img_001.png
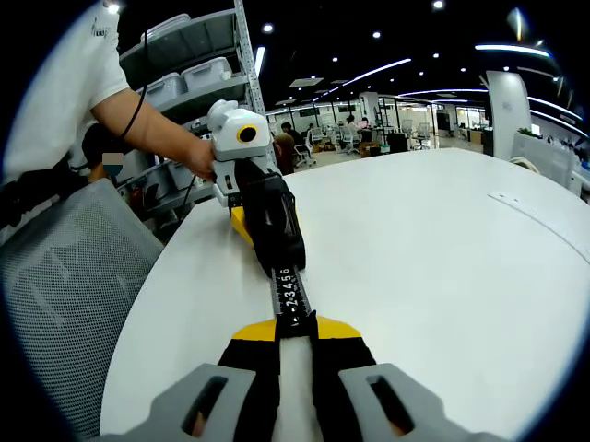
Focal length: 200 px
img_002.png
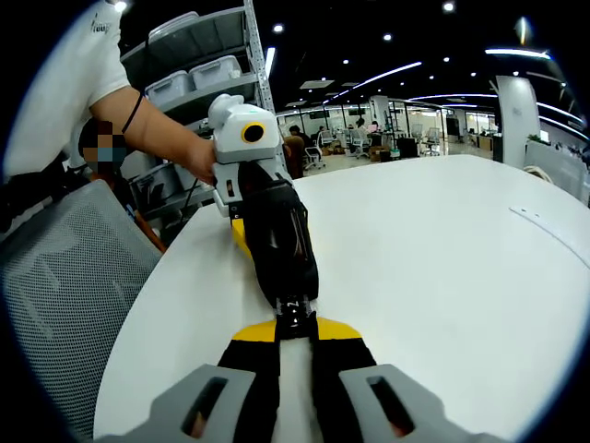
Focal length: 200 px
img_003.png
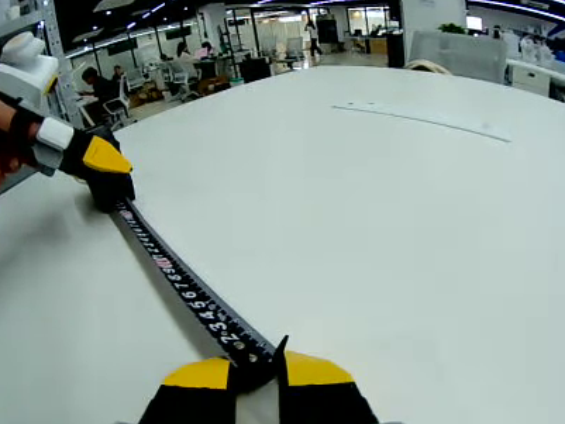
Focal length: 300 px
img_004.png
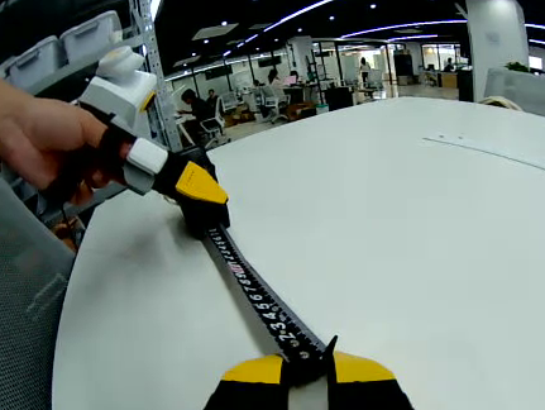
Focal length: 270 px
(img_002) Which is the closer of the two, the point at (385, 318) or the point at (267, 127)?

point at (385, 318)

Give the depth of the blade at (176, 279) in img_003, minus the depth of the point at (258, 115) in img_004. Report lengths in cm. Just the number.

-546.0

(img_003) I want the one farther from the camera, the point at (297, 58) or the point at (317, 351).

point at (297, 58)

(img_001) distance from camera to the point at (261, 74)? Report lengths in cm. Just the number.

356.1

